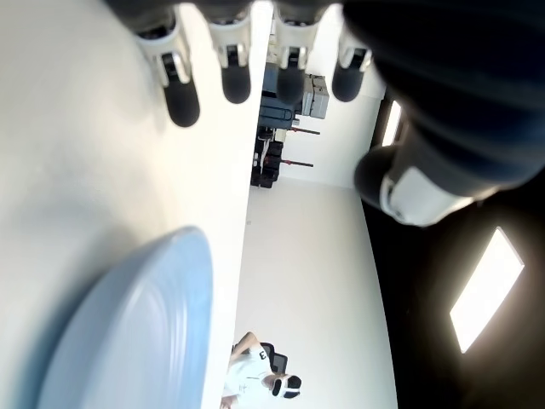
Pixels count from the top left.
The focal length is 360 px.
Prompt: How far into the scene is the spot at (97, 17), counting from the camera?
Response: The spot at (97, 17) sits about 0.07m away.

Prompt: For the log: distance between the spot at (434, 337) and the spot at (63, 191)?
Response: They're about 4.28m apart.

Prompt: distance from the spot at (297, 149) to the spot at (97, 17)?
Response: Looks like 6.32m.

